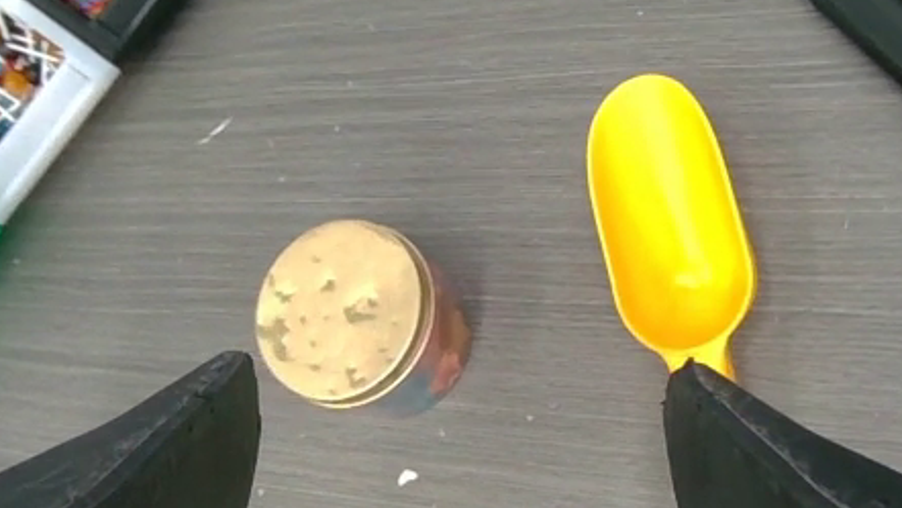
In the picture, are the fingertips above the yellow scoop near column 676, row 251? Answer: no
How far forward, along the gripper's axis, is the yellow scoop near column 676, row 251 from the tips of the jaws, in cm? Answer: 15.5 centimeters
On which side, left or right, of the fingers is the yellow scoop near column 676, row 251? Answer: right
